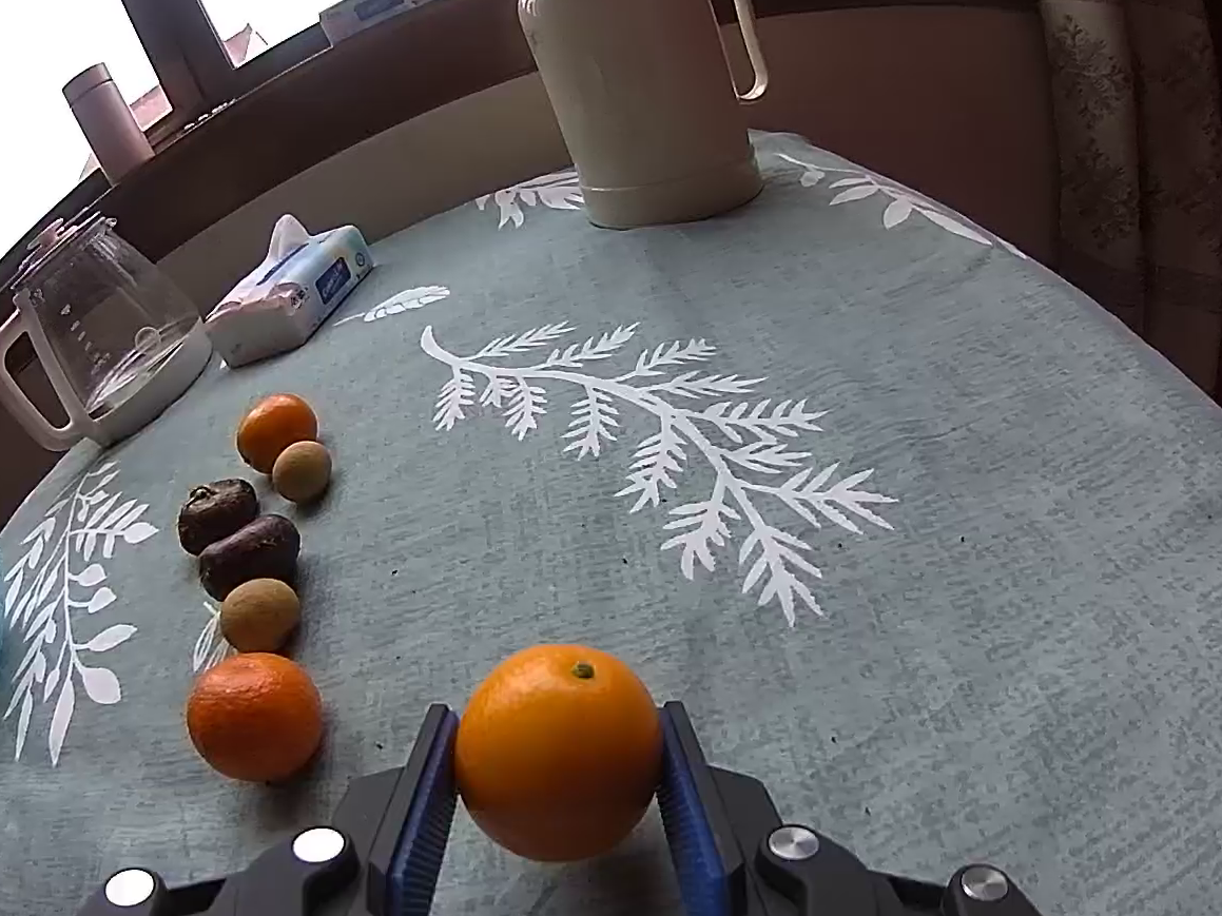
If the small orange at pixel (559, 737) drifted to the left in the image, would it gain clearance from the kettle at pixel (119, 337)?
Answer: No.
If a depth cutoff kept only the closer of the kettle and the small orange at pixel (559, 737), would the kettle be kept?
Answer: No.
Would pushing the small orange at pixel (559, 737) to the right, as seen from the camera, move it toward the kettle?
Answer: No.
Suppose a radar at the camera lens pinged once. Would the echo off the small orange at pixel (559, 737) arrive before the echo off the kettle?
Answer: Yes.
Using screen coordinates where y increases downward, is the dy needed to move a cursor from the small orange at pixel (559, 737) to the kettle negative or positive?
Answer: Negative.
